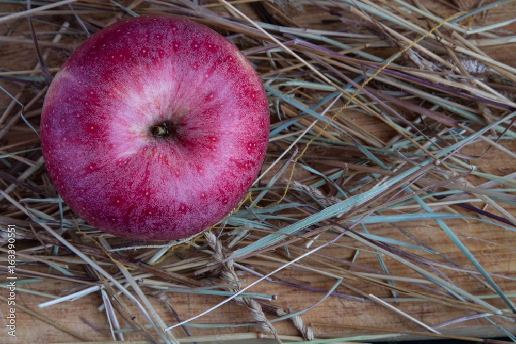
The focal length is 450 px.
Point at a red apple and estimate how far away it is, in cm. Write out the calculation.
Position in the image: (155, 128)
Edges: (58, 190), (251, 66)
Size in the image = √((251 - 58)² + (190 - 66)²) = 229 px
Actual size ≈ 7.8 cm
Depth = focal length · actual size / size in the image = 450 · 7.8 / 229 = 15.3 cm
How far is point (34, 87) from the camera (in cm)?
20.8
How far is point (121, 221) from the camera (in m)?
0.16
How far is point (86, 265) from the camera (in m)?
0.21
